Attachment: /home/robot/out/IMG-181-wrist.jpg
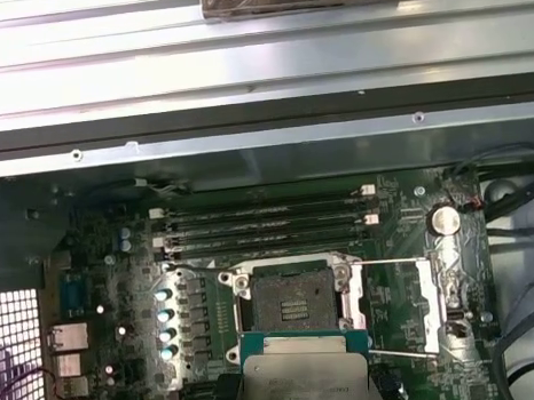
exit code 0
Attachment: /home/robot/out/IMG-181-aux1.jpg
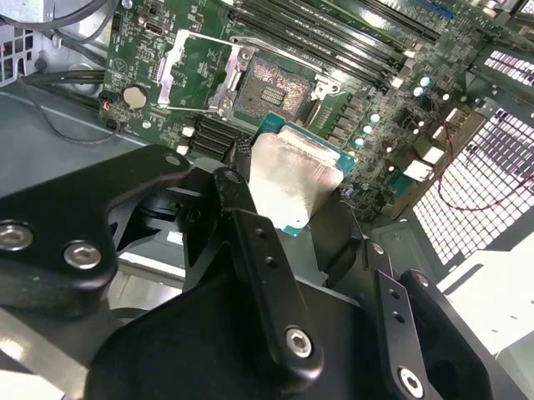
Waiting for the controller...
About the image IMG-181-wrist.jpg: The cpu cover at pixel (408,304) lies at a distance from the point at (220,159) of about 6.7 in.
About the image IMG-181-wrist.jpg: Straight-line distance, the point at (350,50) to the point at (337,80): 1.1 in.
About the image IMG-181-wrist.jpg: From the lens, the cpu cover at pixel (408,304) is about 12.4 in away.
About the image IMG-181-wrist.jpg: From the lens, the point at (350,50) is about 14.4 in away.
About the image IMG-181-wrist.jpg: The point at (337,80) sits 14.3 in from the camera.
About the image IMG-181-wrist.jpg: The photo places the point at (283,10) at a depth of 14.6 in.
